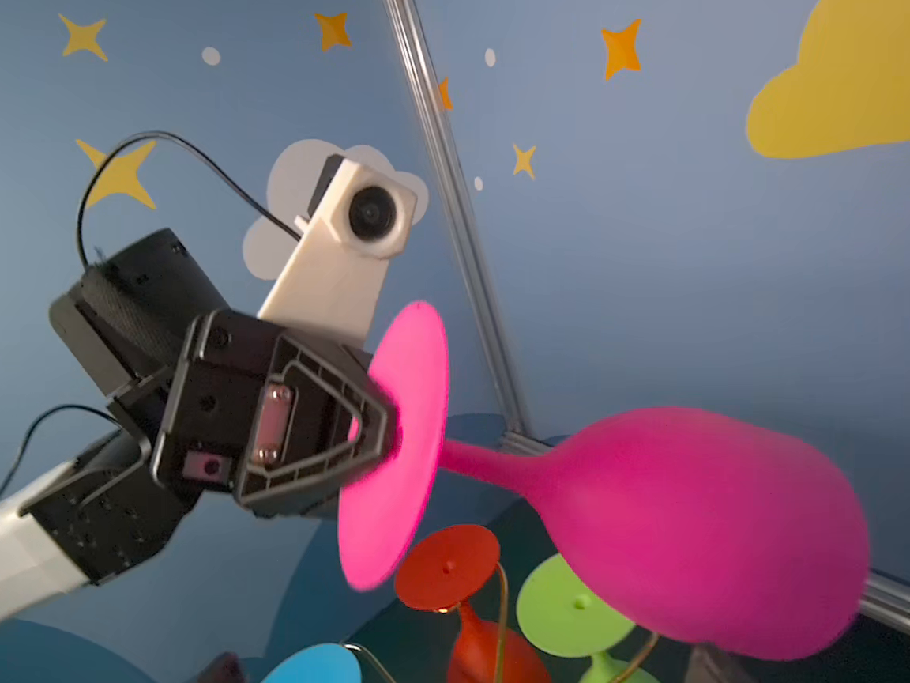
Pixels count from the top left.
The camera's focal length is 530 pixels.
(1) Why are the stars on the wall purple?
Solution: They aren't purple, the stars on the wall are yellow and orange.
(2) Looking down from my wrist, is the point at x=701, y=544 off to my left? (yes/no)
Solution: no
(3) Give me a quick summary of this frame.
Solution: A black and white robot arm with a camera on it holds a pink wine glass-shaped object upside down by its base, with similar red, green and blue objects below and a blue wall with stars and clouds behind.
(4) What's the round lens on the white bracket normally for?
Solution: It's a camera lens, used for capturing images.
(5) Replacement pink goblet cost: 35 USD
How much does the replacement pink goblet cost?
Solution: 35 USD
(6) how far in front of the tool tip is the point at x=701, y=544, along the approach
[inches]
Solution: approx. 2.5 inches
